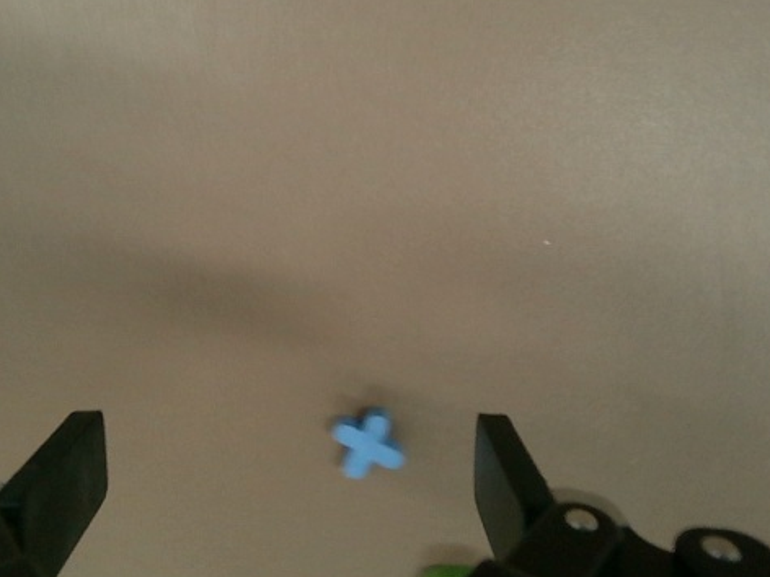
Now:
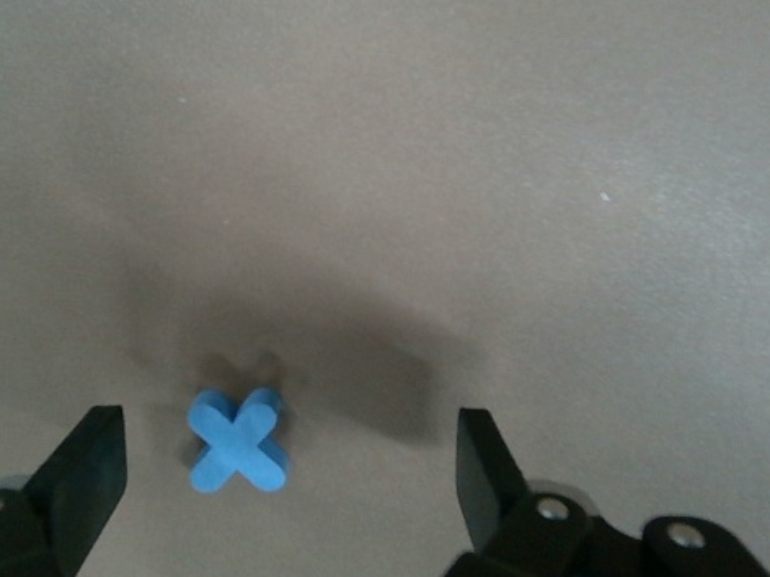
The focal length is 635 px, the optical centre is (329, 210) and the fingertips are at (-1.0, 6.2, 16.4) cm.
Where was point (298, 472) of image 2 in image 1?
[413, 454]
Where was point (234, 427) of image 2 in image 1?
[363, 434]
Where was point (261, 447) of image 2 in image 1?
[383, 442]
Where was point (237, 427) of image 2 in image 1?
[365, 433]
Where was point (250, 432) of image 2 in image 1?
[374, 435]
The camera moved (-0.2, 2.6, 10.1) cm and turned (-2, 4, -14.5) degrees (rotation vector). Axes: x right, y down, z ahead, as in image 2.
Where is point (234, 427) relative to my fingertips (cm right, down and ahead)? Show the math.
Match in image 1: (363, 434)
Lens distortion: small, but there's too little parallax to triangulate reliably
Depth ≈ 15.3 cm
Right of the camera = (x - centre x) × depth / focal length = (234 - 329) × 15.3 / 635 = -2.3 cm
Down from the camera = (y - centre y) × depth / focal length = (427 - 210) × 15.3 / 635 = 5.2 cm
Offset = (right, down, depth) - fingertips = (-2.3, 5.2, 15.3) - (-1.0, 6.2, 16.4) = (-1.3, -1.0, -1.1) cm
Between the fingers? maybe
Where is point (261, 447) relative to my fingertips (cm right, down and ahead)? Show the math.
Match in image 1: (383, 442)
Lens distortion: small
Corrected for the turn = (383, 442) rotated by (2, -4, 14.5) degrees = (282, 418)
Disparity in y = 418 - 447 = -29 px
Pixels from centre = 418 - 210 = 208 px
Depth = (focal length × move down - pixels from centre × move ahead) / disparity = (635 × 2.6 - 208 × 10.1) / (-29) = (1651 - 2100.8) / (-29) = -449.8 / (-29) = 15.5 cm
Right of the camera = (x - centre x) × depth / focal length = (261 - 329) × 15.5 / 635 = -1.7 cm
Down from the camera = (y - centre y) × depth / focal length = (447 - 210) × 15.5 / 635 = 5.8 cm
Offset = (right, down, depth) - fingertips = (-1.7, 5.8, 15.5) - (-1.0, 6.2, 16.4) = (-0.7, -0.4, -0.9) cm
Between the fingers? yes
